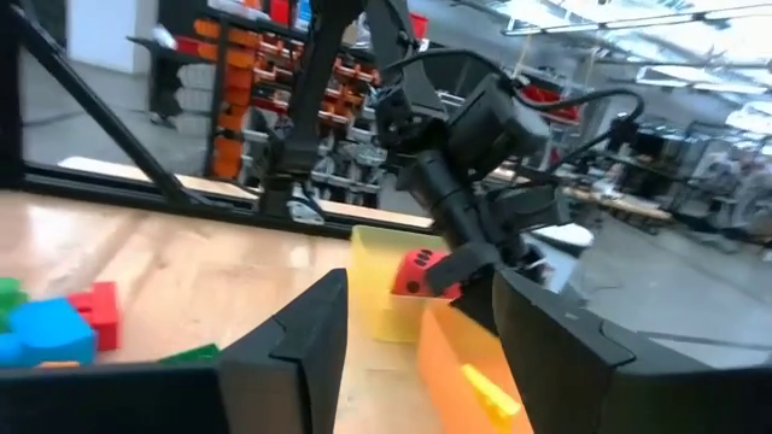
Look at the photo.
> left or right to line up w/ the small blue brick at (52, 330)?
left
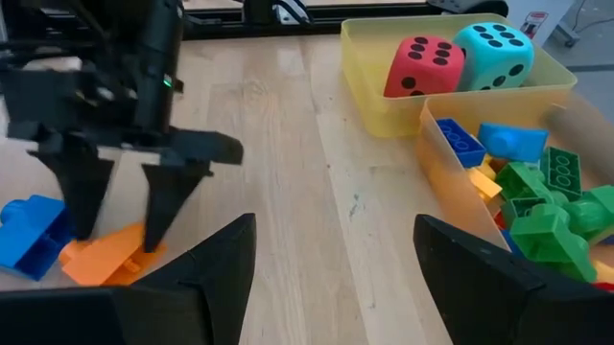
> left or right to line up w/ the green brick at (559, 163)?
right
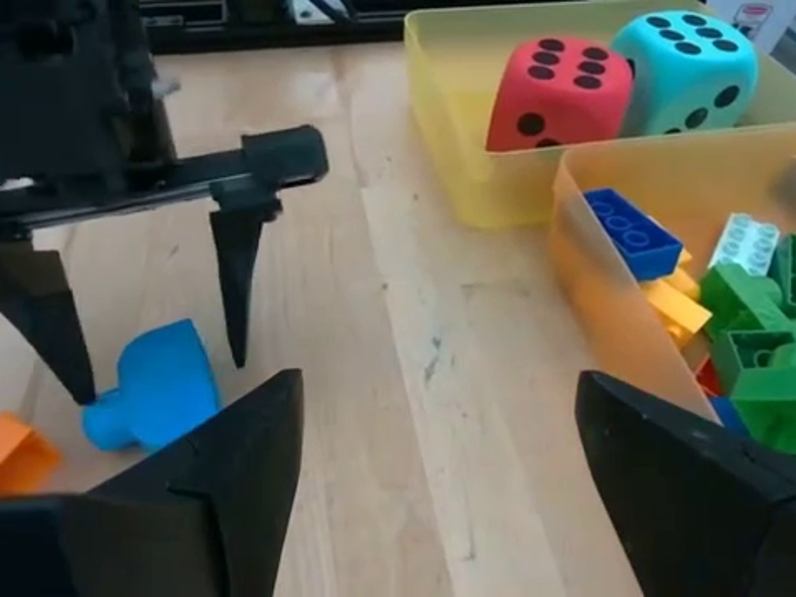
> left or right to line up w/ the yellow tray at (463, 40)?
right
